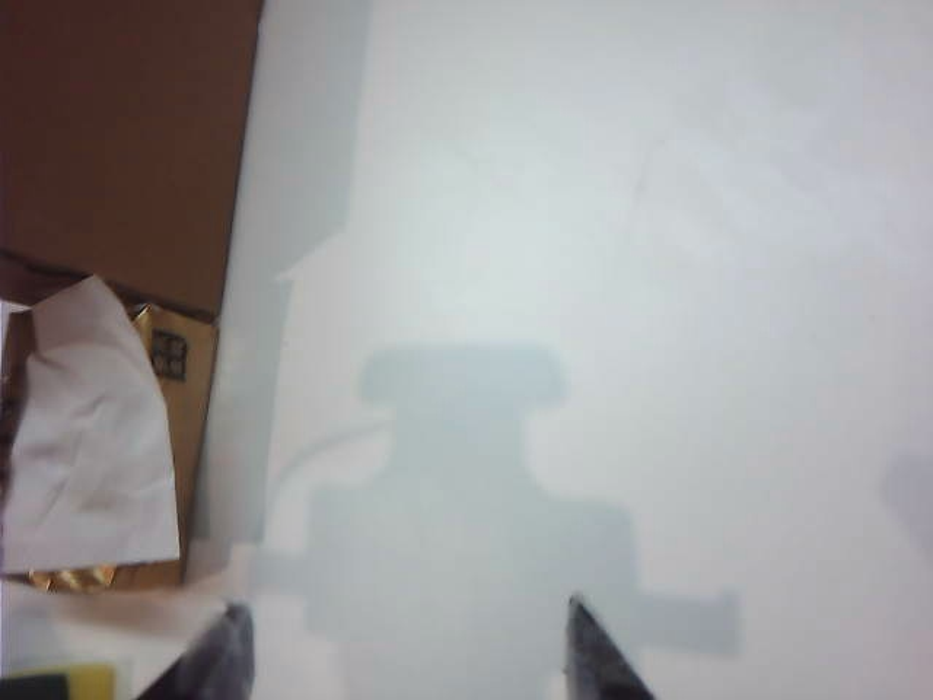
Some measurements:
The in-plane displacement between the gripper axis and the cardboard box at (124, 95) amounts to sixteen centimetres left and two centimetres up.
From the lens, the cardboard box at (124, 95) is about thirty centimetres away.
